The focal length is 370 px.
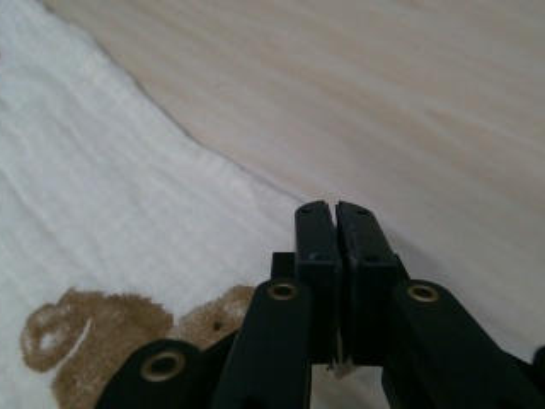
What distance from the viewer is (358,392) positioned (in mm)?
88

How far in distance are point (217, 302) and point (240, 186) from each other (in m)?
0.043

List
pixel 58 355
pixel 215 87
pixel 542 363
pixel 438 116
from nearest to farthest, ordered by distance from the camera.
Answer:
pixel 542 363 → pixel 58 355 → pixel 438 116 → pixel 215 87

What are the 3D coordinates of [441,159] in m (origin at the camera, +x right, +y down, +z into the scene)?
(0.063, -0.017, 0.133)

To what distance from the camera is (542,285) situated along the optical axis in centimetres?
10.7

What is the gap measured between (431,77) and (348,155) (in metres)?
0.054

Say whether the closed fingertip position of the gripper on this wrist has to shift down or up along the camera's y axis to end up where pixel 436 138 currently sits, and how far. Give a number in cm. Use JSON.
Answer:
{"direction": "up", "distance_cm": 3.2}

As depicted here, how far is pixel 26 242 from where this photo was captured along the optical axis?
0.137 meters

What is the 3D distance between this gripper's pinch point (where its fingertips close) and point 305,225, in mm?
24

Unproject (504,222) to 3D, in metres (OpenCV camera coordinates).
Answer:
(0.077, 0.006, 0.118)

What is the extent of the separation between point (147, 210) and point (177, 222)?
13 mm

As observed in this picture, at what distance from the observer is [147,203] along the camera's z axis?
139mm

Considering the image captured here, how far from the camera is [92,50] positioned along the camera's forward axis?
18.4 cm

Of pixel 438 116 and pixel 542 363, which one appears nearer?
pixel 542 363

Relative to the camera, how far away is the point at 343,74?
0.521 ft

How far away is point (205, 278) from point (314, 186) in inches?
1.95

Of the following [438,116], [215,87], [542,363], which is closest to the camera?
[542,363]

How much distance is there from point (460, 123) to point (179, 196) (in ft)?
0.364

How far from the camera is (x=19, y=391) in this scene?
0.370ft

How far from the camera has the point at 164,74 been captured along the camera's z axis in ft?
0.560

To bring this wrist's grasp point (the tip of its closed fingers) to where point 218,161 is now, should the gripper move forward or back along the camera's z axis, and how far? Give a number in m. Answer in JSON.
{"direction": "forward", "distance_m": 0.033}

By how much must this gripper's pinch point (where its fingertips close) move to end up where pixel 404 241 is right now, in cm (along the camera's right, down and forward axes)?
(2.8, 0.6, 0.8)

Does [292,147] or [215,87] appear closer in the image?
[292,147]

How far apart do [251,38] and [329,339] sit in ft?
0.486

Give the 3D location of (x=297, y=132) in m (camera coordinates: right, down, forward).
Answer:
(0.010, -0.029, 0.147)

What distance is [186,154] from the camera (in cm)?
14.8
